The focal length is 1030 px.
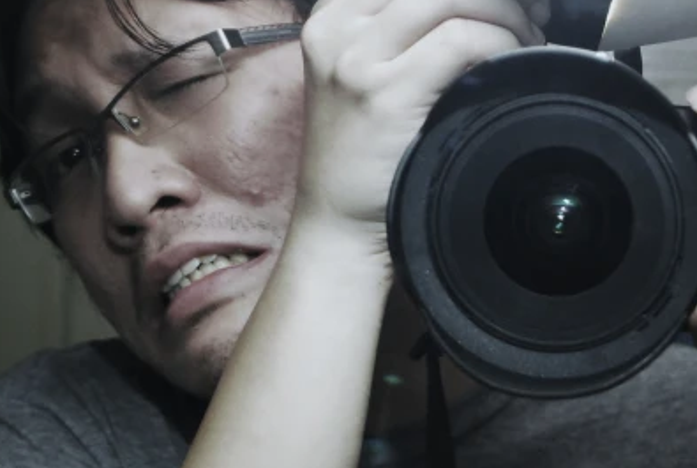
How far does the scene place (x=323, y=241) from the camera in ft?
1.42

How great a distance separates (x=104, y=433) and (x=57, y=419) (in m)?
0.03

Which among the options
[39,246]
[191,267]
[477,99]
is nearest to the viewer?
[477,99]

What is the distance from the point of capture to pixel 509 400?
0.65 m

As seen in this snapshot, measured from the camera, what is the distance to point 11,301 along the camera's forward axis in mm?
1275

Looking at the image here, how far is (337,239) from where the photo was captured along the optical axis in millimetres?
432

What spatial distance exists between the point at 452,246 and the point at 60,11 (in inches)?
14.9

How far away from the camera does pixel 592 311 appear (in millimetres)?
425

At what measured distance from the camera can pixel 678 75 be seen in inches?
45.4

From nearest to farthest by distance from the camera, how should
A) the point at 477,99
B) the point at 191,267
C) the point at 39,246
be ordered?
1. the point at 477,99
2. the point at 191,267
3. the point at 39,246

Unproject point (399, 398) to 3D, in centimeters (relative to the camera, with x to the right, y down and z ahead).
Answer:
(3, 10, 65)

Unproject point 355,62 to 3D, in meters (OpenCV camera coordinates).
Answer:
(0.00, -0.07, 0.42)

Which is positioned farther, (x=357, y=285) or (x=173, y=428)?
(x=173, y=428)

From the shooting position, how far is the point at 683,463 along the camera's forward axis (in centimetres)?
64

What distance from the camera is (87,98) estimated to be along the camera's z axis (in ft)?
2.14

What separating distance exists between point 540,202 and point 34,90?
38 cm

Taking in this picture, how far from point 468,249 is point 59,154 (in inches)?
13.7

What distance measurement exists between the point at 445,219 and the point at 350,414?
0.30ft

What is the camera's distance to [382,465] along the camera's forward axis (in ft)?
2.06

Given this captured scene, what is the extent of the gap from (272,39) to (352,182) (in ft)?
0.74

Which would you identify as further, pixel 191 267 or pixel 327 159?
pixel 191 267

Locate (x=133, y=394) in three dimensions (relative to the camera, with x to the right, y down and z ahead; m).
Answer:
(-0.14, 0.11, 0.69)

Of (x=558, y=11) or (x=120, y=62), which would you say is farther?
(x=120, y=62)
